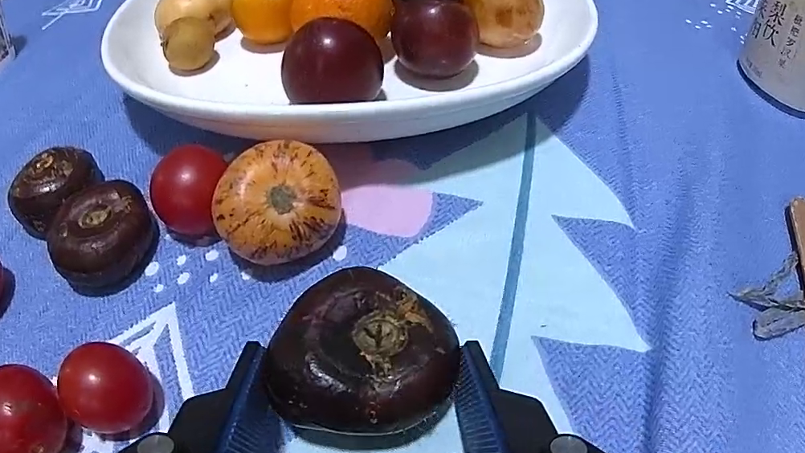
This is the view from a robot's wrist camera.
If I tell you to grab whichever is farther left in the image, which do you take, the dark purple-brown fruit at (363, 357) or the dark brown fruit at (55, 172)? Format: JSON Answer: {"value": "the dark brown fruit"}
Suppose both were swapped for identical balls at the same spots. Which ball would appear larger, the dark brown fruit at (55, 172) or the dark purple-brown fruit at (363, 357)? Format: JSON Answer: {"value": "the dark purple-brown fruit"}
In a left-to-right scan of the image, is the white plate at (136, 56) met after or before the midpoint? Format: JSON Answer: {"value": "before"}
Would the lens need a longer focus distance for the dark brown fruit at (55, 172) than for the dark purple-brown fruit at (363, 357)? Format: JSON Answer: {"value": "yes"}
